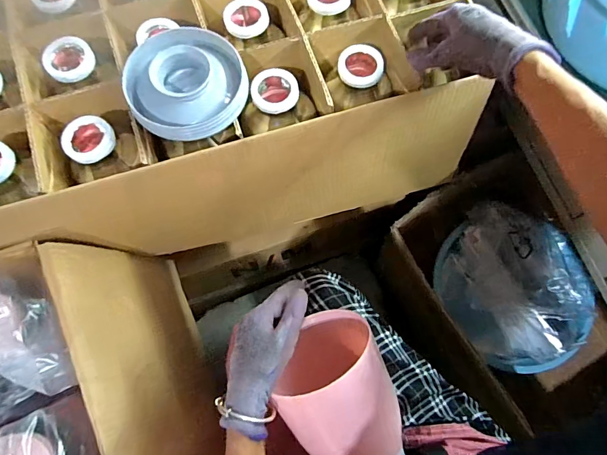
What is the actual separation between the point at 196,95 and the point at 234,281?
568 mm

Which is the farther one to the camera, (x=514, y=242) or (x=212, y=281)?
(x=212, y=281)

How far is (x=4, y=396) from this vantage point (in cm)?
47.5

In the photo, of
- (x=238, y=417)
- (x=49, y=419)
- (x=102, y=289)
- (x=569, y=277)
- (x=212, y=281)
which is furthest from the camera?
(x=212, y=281)

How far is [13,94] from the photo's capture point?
1.699 feet

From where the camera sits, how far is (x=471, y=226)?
2.753ft

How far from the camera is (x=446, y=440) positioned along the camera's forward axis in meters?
0.492

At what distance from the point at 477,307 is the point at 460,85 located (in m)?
0.532

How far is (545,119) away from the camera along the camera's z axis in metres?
0.373

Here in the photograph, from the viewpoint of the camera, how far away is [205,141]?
1.676 ft

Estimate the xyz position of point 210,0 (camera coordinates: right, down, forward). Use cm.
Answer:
(-12.6, -31.0, 57.4)

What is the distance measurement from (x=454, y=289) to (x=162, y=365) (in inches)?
24.88

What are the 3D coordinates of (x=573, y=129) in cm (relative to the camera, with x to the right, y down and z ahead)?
(24.3, -8.7, 34.7)

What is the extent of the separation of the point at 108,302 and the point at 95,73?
0.293m

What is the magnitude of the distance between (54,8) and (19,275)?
34.7cm

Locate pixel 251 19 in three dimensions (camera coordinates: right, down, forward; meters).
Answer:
(-0.067, -0.275, 0.552)

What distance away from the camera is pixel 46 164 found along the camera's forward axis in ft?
1.568

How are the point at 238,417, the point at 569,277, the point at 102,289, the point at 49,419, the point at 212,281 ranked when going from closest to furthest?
the point at 238,417
the point at 49,419
the point at 102,289
the point at 569,277
the point at 212,281

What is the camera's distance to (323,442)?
16.19 inches

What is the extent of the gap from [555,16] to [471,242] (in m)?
0.438

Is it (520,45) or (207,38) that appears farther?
(207,38)

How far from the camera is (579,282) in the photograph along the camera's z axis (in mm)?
786
